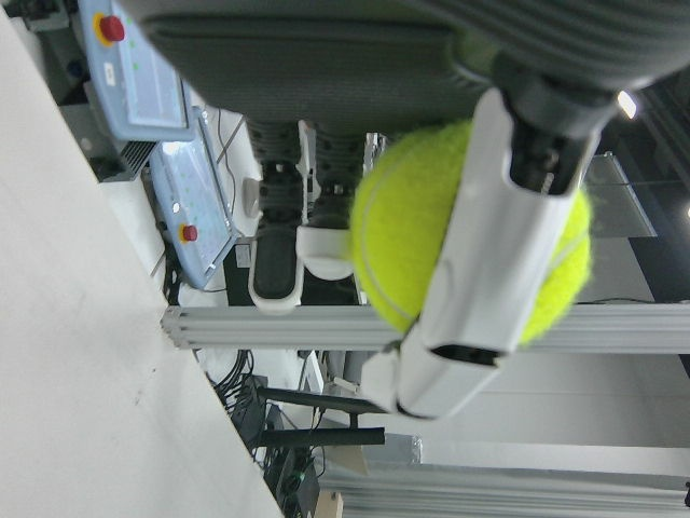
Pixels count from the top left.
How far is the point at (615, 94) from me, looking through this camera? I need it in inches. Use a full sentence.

The camera sees the point at (615, 94) at a depth of 2.6 inches.

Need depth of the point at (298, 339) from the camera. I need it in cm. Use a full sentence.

The camera sees the point at (298, 339) at a depth of 62.3 centimetres.

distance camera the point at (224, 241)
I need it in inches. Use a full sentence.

From where the picture was taken, the point at (224, 241) is about 32.1 inches away.

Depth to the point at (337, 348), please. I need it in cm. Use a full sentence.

Relative to the camera, the point at (337, 348) sits at a depth of 63.0 centimetres.

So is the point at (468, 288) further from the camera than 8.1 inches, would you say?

No

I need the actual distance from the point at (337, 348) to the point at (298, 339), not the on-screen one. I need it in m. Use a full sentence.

distance from the point at (337, 348) to the point at (298, 339) is roughly 0.052 metres

